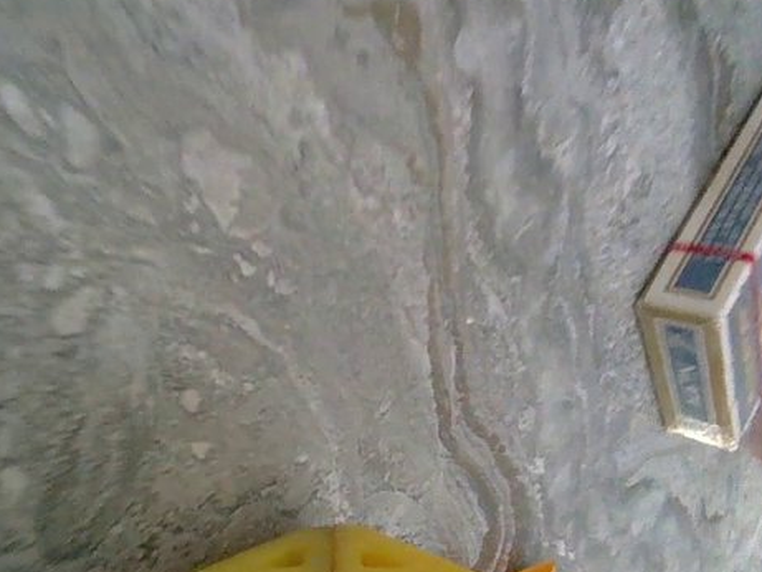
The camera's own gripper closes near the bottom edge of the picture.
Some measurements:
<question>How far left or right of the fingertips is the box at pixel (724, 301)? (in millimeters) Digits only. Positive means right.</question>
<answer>89</answer>
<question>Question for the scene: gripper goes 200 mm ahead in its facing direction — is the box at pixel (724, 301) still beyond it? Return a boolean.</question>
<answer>False</answer>
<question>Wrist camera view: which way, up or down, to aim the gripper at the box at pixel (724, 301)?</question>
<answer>up</answer>
